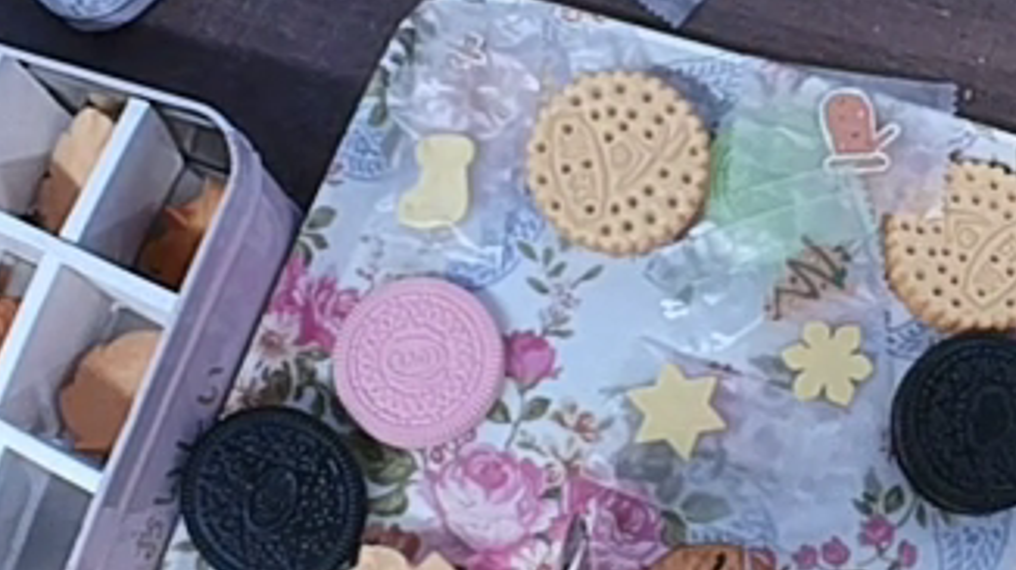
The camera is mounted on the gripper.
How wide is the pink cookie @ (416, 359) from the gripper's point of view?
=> In reality, the pink cookie @ (416, 359) is 4.3 cm wide.
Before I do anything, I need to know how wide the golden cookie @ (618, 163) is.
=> To fit around the golden cookie @ (618, 163), the fingers should spread 4.7 cm.
